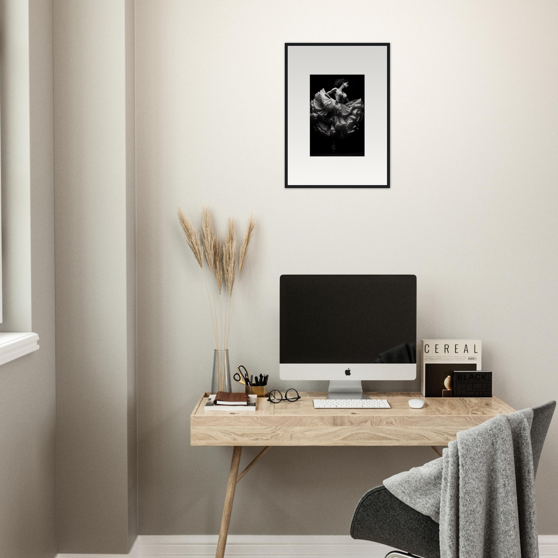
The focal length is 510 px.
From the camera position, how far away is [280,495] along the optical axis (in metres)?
2.24

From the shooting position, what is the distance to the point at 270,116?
2206mm

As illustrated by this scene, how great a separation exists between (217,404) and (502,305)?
4.20 ft

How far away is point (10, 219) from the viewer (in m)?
1.80

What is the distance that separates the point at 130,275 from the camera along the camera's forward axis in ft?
7.05

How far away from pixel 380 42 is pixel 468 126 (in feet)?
1.71

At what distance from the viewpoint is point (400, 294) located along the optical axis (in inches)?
80.4

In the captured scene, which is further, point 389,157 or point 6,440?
point 389,157

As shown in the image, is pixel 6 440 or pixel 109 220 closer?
pixel 6 440

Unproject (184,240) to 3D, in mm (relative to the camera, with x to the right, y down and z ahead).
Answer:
(-409, -165, 2227)

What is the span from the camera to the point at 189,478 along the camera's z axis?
2.24 metres

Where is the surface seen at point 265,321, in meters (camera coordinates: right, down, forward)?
(-0.06, 0.19, 2.23)

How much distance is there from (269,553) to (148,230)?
150 cm

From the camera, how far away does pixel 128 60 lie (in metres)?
2.09

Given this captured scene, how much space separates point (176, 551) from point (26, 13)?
7.23 ft

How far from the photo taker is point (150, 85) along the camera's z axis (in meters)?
2.20

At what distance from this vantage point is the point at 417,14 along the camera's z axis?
7.18ft

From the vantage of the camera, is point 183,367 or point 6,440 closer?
point 6,440

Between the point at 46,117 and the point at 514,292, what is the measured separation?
6.70 feet

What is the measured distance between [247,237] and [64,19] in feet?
3.67

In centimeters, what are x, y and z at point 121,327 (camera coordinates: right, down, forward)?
(-63, 20, 206)
